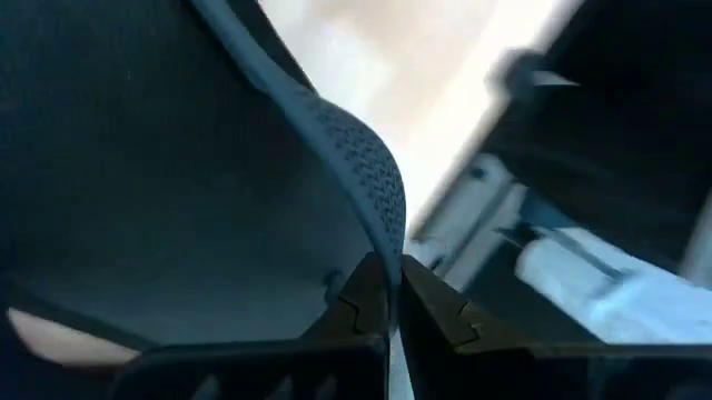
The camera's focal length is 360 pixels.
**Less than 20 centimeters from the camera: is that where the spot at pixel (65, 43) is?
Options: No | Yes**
Yes

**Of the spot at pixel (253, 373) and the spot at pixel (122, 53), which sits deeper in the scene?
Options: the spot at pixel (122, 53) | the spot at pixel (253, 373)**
the spot at pixel (122, 53)

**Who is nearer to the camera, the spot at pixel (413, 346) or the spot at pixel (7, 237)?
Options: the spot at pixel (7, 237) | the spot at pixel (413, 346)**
the spot at pixel (413, 346)

